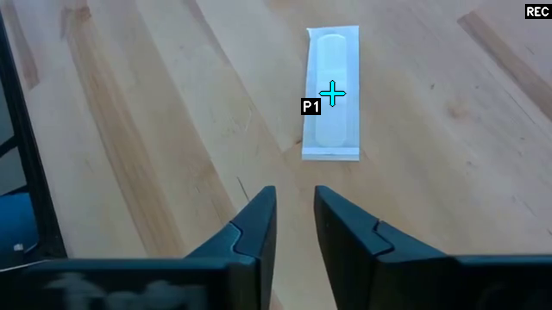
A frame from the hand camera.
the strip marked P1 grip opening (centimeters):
3.4
